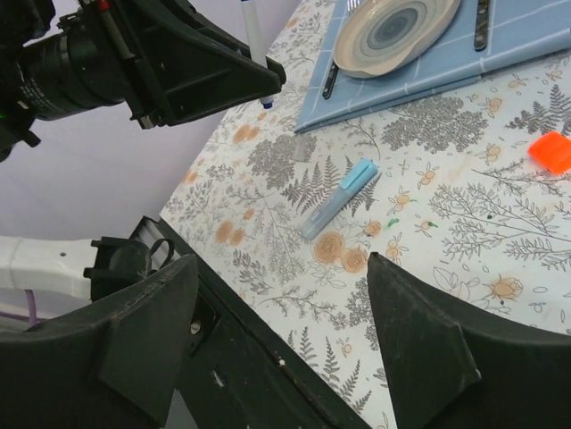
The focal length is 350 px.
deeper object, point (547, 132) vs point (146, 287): point (547, 132)
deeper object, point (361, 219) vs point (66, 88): point (361, 219)
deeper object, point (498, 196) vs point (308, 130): point (308, 130)
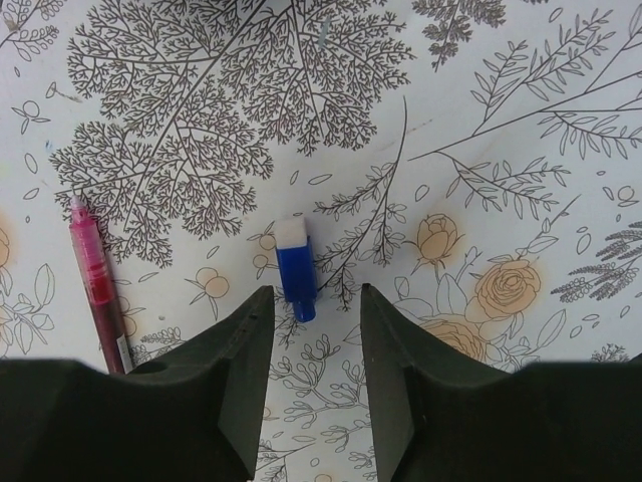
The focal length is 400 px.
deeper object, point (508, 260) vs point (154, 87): point (508, 260)
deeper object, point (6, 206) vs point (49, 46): point (6, 206)
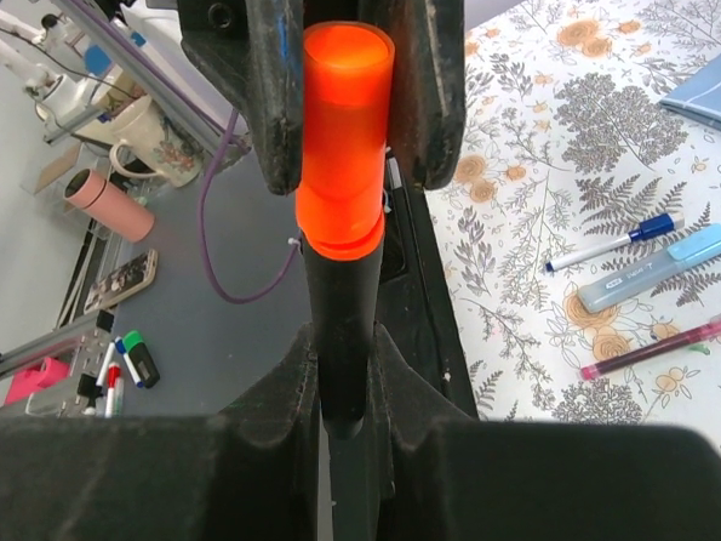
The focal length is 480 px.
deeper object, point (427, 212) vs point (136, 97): point (136, 97)
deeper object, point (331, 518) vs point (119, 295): point (119, 295)
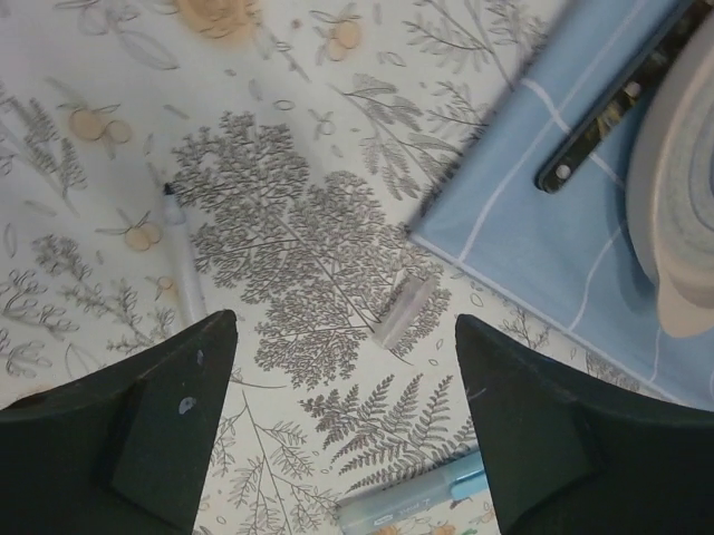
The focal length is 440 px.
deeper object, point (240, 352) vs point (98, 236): point (240, 352)
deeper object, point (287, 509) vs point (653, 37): point (287, 509)
